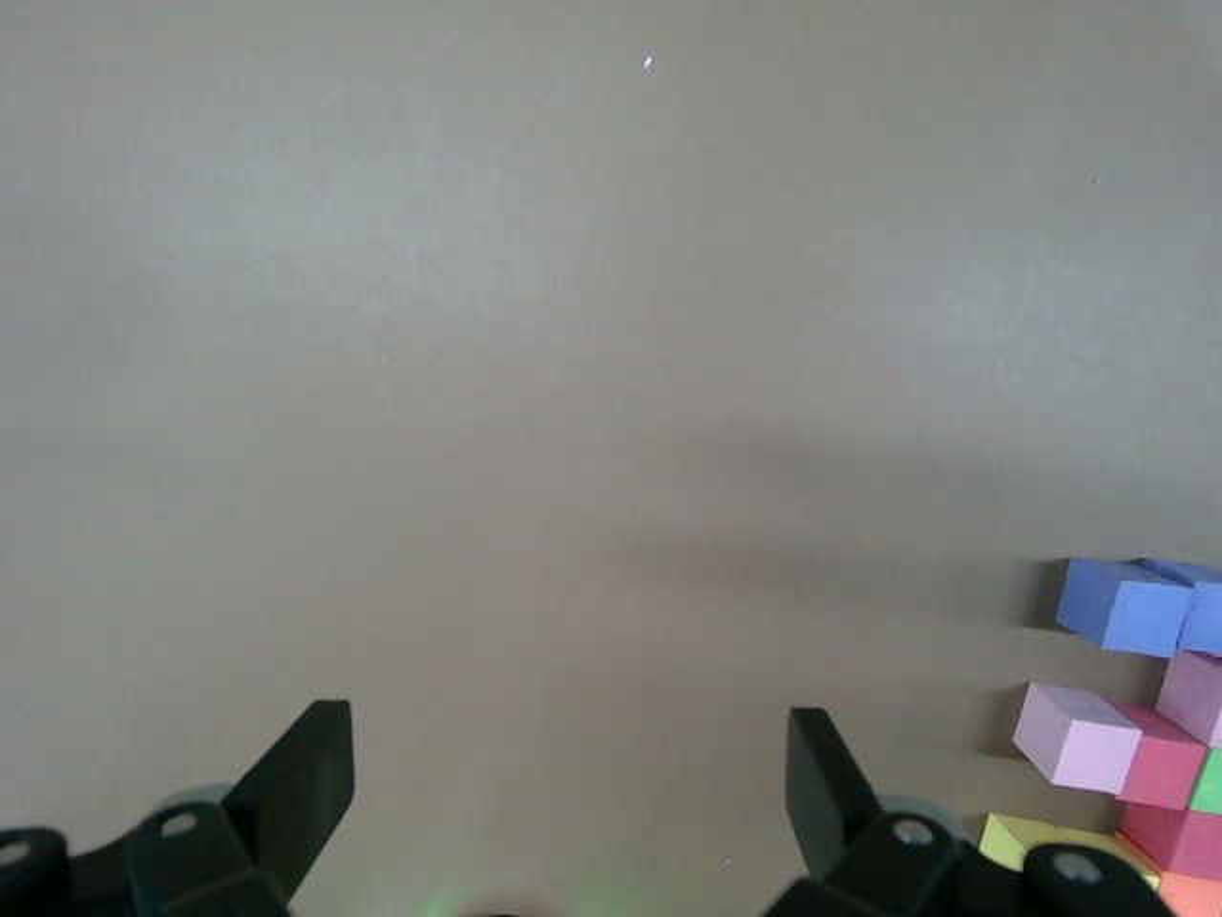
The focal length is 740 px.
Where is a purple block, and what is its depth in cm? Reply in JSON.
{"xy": [1121, 606], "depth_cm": 57.1}
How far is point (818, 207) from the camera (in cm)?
57.5
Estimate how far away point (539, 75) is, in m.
0.555
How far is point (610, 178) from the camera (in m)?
0.570
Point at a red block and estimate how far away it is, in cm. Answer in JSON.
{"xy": [1180, 839], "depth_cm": 61.6}
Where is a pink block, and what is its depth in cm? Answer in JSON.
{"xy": [1075, 736], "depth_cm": 59.4}
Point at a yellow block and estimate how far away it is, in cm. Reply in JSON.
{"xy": [1012, 835], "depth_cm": 64.9}
